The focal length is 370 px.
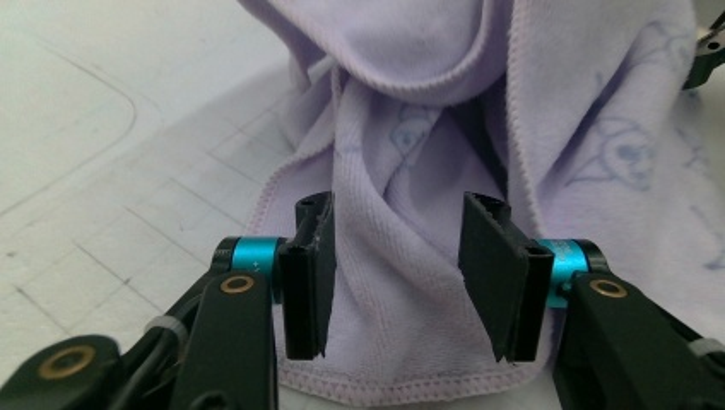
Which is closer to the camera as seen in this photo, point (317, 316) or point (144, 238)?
point (317, 316)

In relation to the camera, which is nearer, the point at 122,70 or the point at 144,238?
the point at 144,238

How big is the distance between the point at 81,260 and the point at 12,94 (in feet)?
0.347

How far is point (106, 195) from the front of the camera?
0.141 m

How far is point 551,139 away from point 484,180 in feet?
0.199

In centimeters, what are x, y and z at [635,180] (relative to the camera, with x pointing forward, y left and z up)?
(12.4, -9.2, 0.8)

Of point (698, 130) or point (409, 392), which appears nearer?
point (409, 392)

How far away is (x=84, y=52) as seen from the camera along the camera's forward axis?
195 mm

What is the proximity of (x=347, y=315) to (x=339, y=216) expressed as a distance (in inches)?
1.14

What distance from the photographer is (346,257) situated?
0.112 m

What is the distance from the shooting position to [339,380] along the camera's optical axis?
9.2 centimetres

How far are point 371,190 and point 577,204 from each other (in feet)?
0.213

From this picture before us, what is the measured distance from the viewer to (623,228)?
0.111m

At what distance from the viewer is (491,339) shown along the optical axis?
0.260ft

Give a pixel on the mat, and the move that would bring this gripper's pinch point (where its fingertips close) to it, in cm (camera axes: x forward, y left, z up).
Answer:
(103, 154), offset (4.0, 11.8, 2.8)

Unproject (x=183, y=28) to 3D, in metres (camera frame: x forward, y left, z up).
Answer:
(0.221, 0.108, 0.106)

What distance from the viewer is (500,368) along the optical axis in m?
0.096

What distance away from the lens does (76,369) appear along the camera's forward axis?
1.96 inches
